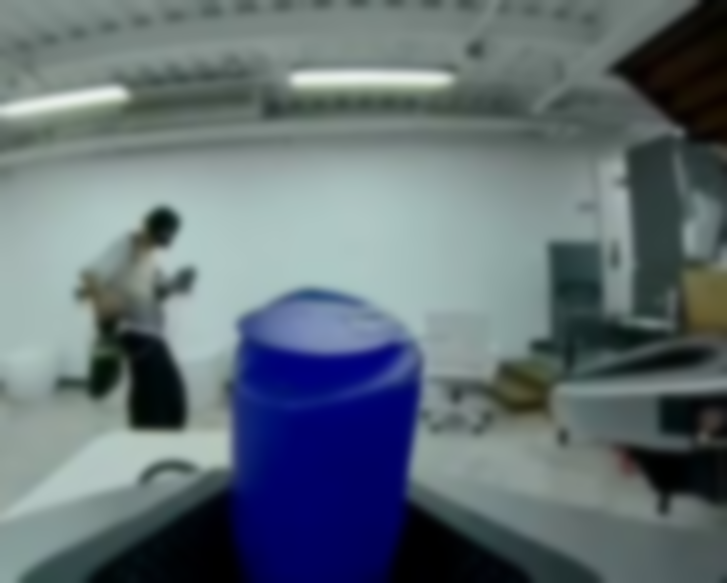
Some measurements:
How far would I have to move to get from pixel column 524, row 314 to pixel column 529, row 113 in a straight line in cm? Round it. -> 205 cm
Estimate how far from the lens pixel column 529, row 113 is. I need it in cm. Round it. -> 376 cm
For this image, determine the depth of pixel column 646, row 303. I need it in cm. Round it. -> 281 cm
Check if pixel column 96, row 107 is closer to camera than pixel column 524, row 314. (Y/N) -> Y
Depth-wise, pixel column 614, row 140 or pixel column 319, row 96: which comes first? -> pixel column 319, row 96
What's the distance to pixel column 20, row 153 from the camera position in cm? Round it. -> 317 cm
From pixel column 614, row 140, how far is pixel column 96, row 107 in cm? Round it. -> 565 cm
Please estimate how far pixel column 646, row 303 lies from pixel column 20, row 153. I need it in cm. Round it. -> 575 cm
